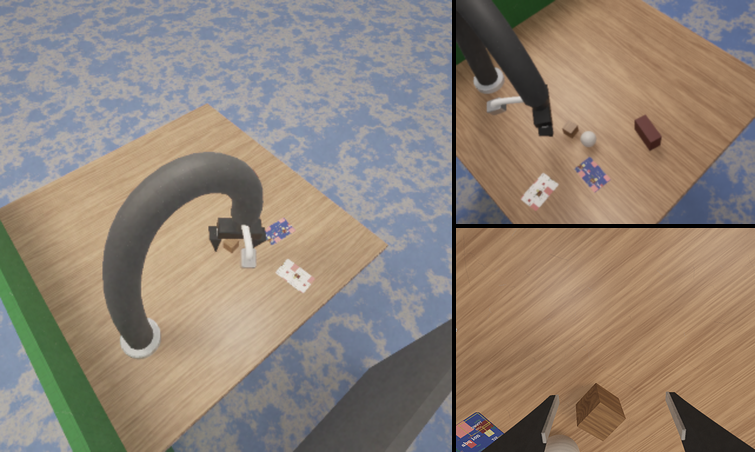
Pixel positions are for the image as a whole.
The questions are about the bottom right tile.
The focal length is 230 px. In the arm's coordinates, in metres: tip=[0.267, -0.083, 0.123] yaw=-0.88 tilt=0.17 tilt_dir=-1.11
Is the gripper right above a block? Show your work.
Block: pixel (599, 412)
Spot straight below the gripper: (599, 357)
Error right in the picture ≈ -0.006 m
Error up in the picture ≈ -0.037 m
Picture right, in the arm's axes = (cos(yaw), sin(yaw)) = (cos(-0.88), sin(-0.88)) = (0.637, -0.771)
Picture up, in the arm's axes = (-sin(yaw), cos(yaw)) = (0.771, 0.637)
Move = error right × picture right + error up × picture up = -0.006 × (0.637, -0.771) + (-0.037) × (0.771, 0.637) = (-0.032, -0.019) m
Target = tip + move = (0.267, -0.083) + (-0.032, -0.019) = (0.235, -0.102) m
Distance to move = √((-0.032)² + (-0.019)²) = 0.037 m
Lined up (within 0.02 m)? 0.037 ≥ 0.02, so no
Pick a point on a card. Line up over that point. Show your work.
Card: pixel (475, 434)
Spot straight below the gripper: (599, 357)
Error right in the picture ≈ -0.122 m
Error up in the picture ≈ -0.066 m
Picture right, in the arm's axes = (cos(yaw), sin(yaw)) = (cos(-0.88), sin(-0.88)) = (0.637, -0.771)
Picture up, in the arm's axes = (-sin(yaw), cos(yaw)) = (0.771, 0.637)
Move = error right × picture right + error up × picture up = -0.122 × (0.637, -0.771) + (-0.066) × (0.771, 0.637) = (-0.129, 0.052) m
Target = tip + move = (0.267, -0.083) + (-0.129, 0.052) = (0.138, -0.031) m
Distance to move = √((-0.129)² + 0.052²) = 0.139 m
Lined up to begin with (within 0.02 m)? 0.139 ≥ 0.02, so no
